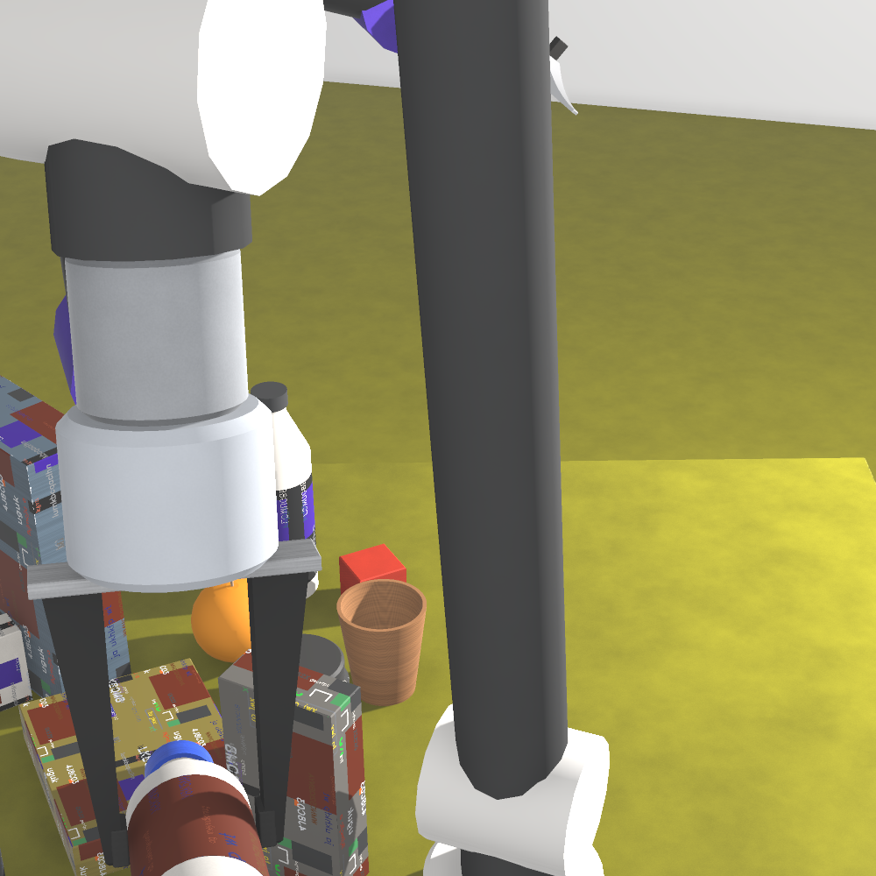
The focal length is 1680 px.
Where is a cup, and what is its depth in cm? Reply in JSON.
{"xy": [383, 650], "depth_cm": 128.8}
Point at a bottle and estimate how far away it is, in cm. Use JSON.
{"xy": [191, 818], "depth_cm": 63.2}
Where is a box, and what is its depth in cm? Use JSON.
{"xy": [314, 774], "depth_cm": 109.2}
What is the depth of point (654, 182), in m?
3.985
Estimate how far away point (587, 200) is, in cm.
389.5
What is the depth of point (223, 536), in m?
0.596
